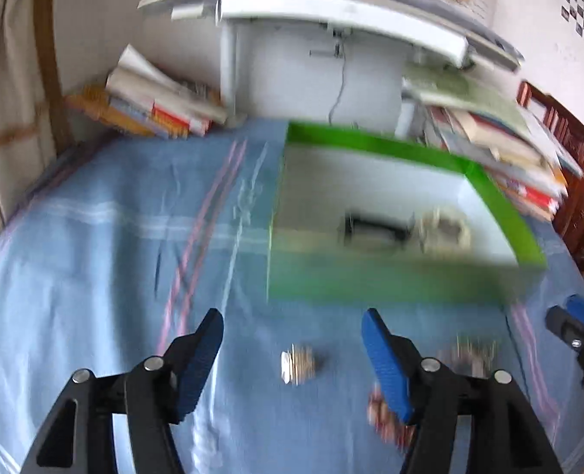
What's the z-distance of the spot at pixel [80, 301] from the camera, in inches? 7.2 inches
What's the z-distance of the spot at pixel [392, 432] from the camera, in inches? 5.4 inches
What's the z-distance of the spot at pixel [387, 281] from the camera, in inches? 7.3 inches
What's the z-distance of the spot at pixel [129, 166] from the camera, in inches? 13.2 inches
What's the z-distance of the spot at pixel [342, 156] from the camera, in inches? 12.9 inches
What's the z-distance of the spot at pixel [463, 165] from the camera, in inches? 12.4 inches
